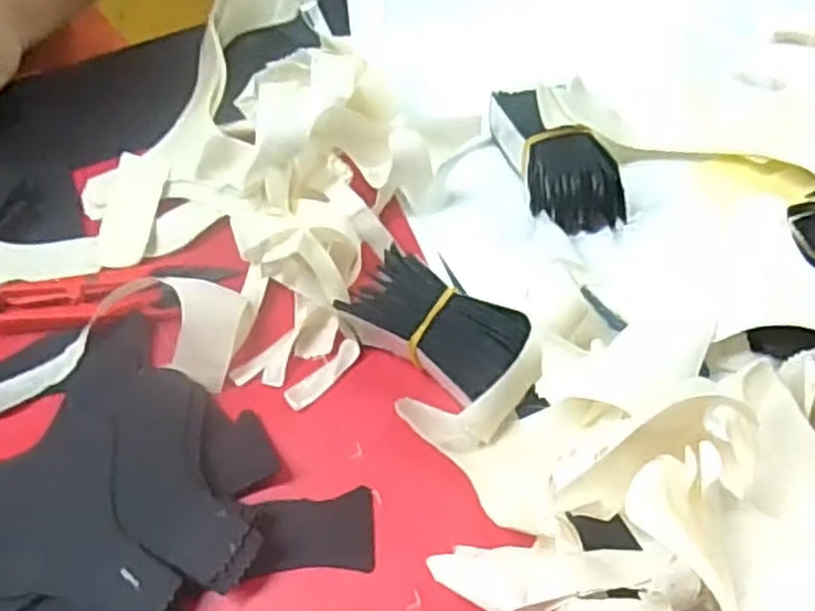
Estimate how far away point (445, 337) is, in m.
0.341
